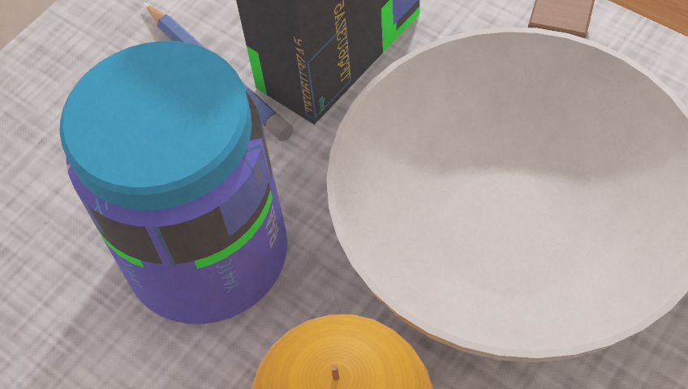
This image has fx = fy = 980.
Input: Along the viewing direction, how far away is the bowl at <516, 193>, in cm?
Output: From where the picture was taken, the bowl at <516, 193> is about 46.8 cm away.
Input: What distance is the jar at <177, 179> from the camera at, in cm?
Output: From the viewpoint of this photo, the jar at <177, 179> is 35.0 cm away.
Input: I want the depth gap: how far behind the spot at <294, 357> is the spot at <582, 237>, in cm?
Output: From the camera, the spot at <582, 237> is more distant than the spot at <294, 357> by 8.6 cm.
